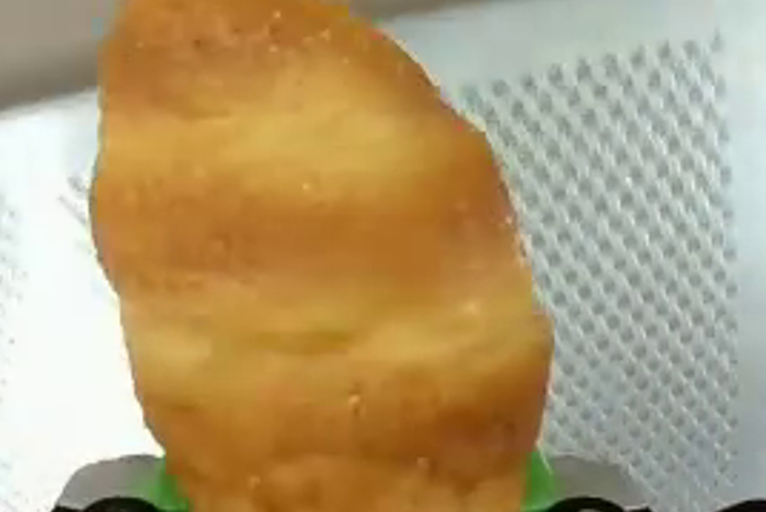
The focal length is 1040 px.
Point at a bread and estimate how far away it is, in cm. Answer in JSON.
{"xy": [324, 261], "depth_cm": 9.5}
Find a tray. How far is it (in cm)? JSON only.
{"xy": [664, 175], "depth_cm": 29.9}
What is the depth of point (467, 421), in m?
0.097
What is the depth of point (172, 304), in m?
0.098
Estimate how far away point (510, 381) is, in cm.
10.0
